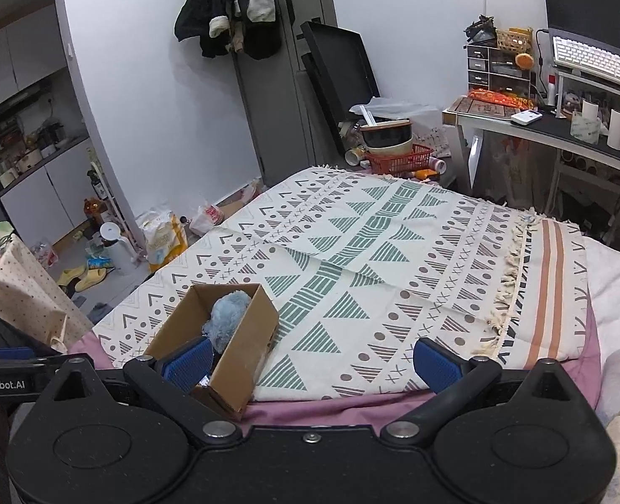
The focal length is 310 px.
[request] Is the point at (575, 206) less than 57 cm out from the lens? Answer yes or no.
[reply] No.
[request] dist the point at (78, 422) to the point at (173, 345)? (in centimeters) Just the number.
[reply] 46.8
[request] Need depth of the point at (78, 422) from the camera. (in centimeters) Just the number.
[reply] 4.6
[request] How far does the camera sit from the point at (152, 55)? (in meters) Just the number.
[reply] 1.216
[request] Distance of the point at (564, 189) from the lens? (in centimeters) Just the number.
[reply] 85.9
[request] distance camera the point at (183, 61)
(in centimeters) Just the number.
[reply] 136.1
